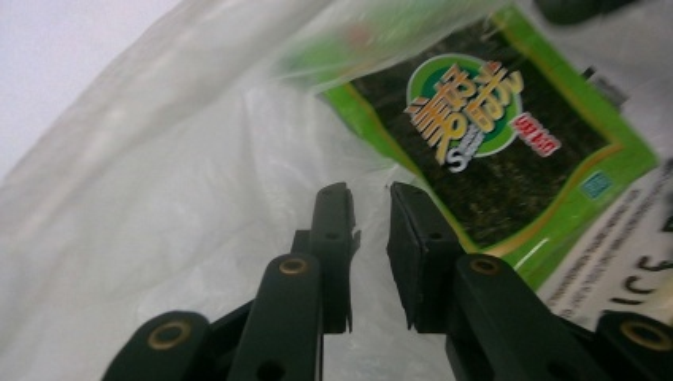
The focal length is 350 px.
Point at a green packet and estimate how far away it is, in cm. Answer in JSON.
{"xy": [483, 113], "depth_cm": 15.0}
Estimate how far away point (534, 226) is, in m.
0.137
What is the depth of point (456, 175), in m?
0.139
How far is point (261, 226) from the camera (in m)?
0.122
